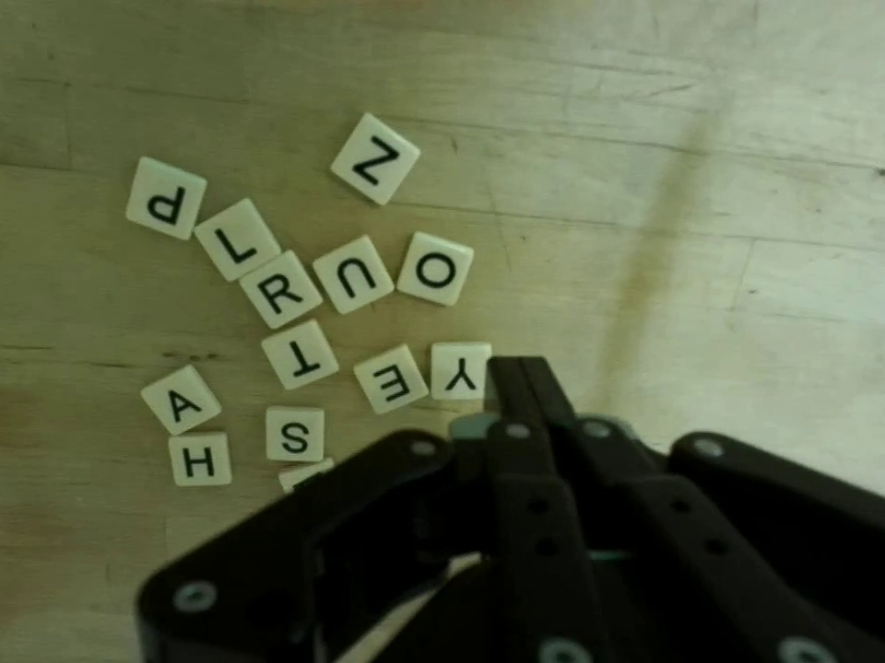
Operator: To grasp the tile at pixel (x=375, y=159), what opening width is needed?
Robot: ~19 mm.
